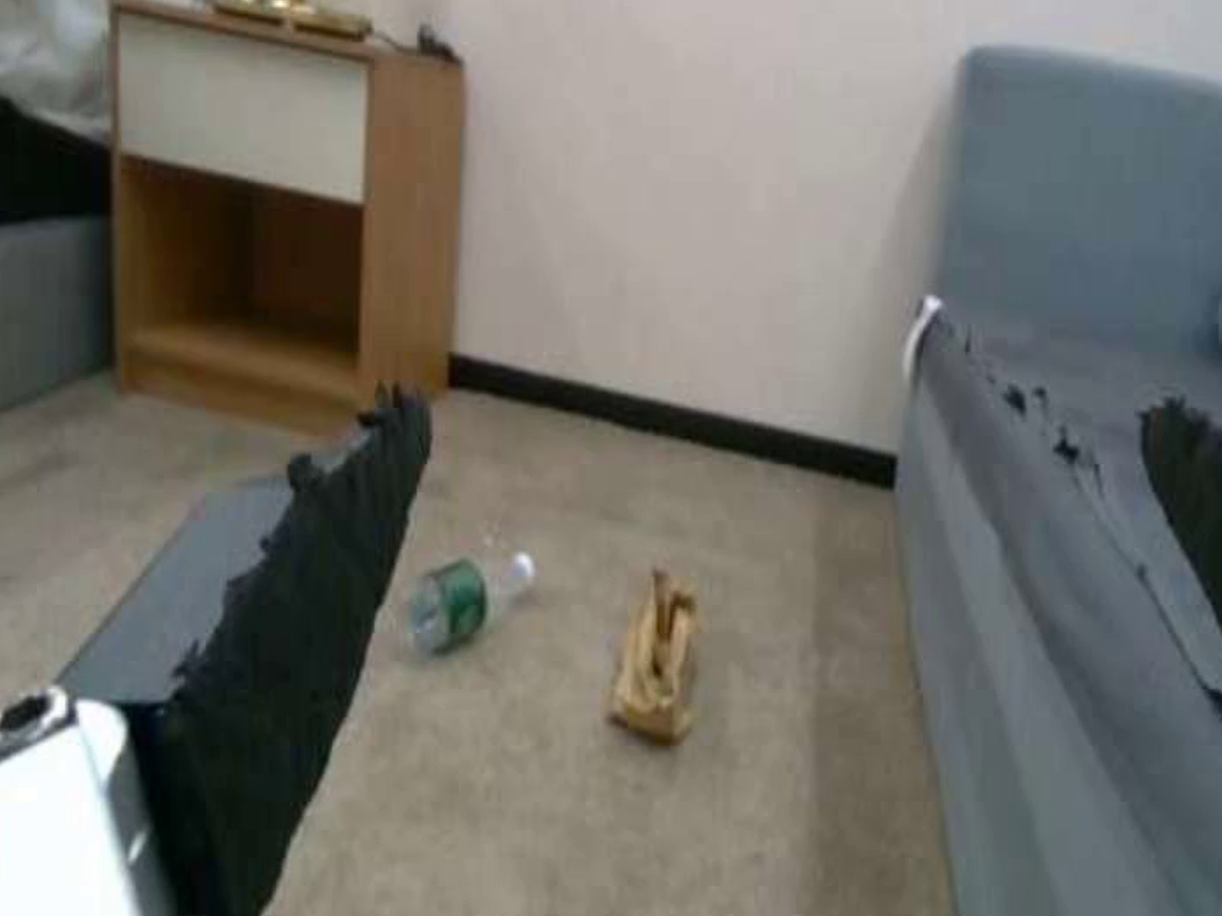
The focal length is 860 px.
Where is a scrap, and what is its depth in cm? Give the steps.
Position in the image: (653, 656)
Edge pixels: (642, 738), (683, 589)
Span in pixels = √((683 - 642)² + (738 - 589)²) = 155 px
Actual span ≈ 15.4 cm
Distance = focal length · actual span / span in pixels = 860 · 15.4 / 155 = 85.4 cm
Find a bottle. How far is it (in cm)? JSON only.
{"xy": [466, 603], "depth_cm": 89.4}
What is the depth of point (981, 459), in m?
0.712
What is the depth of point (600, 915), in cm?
65.5
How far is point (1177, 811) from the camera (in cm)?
31.9
